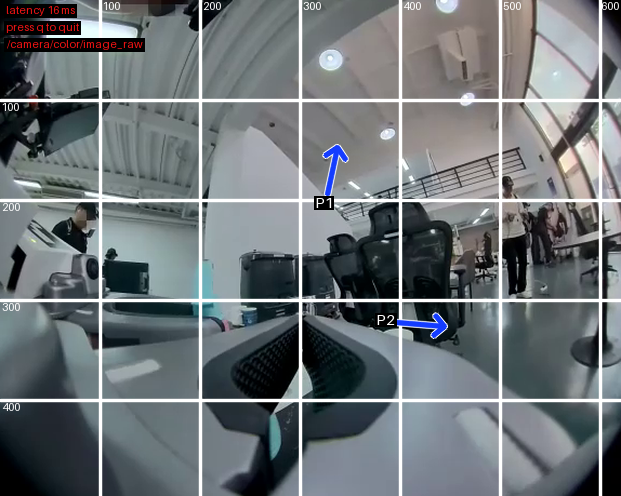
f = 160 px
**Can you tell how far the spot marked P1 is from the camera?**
5.92m

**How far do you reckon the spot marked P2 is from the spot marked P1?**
6.93m

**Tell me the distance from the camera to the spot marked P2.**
0.66m

